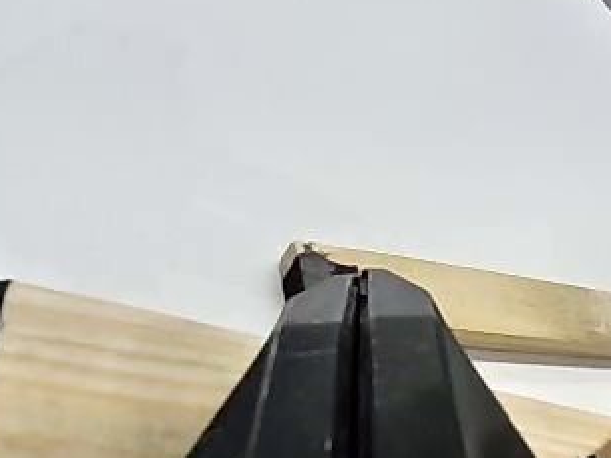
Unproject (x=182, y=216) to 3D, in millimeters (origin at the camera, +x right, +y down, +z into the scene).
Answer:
(-34, -4, 172)

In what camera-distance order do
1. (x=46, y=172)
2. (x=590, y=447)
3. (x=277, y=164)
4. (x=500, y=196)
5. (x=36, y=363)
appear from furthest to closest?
(x=500, y=196)
(x=277, y=164)
(x=46, y=172)
(x=590, y=447)
(x=36, y=363)

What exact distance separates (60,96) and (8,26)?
3.0 centimetres

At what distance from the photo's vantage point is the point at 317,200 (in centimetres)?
20.5

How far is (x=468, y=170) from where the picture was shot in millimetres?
268

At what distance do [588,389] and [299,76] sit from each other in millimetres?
163

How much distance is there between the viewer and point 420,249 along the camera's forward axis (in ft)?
0.700

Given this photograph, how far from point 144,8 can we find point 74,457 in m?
0.195

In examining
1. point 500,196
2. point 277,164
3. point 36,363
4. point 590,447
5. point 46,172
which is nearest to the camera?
point 36,363

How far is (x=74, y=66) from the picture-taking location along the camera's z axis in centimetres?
19.4

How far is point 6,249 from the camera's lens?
0.141 metres

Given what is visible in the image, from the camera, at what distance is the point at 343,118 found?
0.812 feet

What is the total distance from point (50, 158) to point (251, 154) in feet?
0.209

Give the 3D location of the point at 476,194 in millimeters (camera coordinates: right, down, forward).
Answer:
(74, -15, 256)

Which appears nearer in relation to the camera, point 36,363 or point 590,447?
point 36,363

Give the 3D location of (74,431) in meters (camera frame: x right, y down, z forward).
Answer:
(-0.029, 0.025, 0.077)

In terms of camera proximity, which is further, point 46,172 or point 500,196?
point 500,196

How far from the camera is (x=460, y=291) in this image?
18.1 cm

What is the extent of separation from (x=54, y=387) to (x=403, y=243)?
14.8 cm

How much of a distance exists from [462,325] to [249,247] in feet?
0.216

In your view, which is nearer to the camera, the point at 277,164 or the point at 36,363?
the point at 36,363

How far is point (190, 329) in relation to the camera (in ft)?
0.312

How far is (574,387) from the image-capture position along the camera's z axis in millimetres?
198
